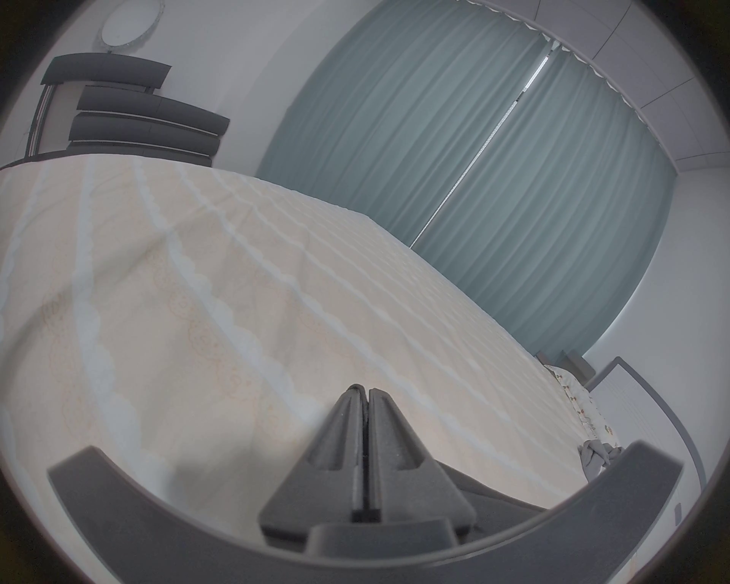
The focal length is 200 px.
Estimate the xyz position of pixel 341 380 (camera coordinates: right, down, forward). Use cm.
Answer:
(-1.6, 6.1, 12.7)

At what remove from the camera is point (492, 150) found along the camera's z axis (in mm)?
977

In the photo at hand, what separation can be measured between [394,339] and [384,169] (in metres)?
1.393

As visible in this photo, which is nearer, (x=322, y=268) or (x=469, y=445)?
(x=469, y=445)

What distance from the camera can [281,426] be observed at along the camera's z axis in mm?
82

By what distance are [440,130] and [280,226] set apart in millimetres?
1412

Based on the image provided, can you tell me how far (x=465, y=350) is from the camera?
308 mm

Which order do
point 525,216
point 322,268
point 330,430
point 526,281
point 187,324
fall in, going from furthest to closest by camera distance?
point 526,281
point 525,216
point 322,268
point 187,324
point 330,430

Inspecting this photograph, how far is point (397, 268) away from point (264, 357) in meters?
0.400

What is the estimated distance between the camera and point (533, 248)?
3.437 feet

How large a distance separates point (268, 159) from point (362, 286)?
2.011 m

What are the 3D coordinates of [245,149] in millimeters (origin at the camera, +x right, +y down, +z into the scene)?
(-1080, -1286, 1379)

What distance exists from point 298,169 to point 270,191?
4.559 feet

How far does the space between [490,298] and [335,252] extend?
1.307 metres

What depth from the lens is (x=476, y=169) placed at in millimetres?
1049

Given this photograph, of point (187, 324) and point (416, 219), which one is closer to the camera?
point (187, 324)

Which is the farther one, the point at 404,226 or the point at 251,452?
the point at 404,226

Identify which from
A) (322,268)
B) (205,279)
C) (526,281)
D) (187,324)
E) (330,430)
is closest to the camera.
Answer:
(330,430)

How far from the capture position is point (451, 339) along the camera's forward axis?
305mm

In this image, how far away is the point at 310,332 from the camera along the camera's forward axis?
146 millimetres

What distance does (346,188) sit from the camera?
4.538 ft

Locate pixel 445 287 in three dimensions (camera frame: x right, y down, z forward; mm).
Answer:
(301, -15, 700)

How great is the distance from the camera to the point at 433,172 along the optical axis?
1151mm
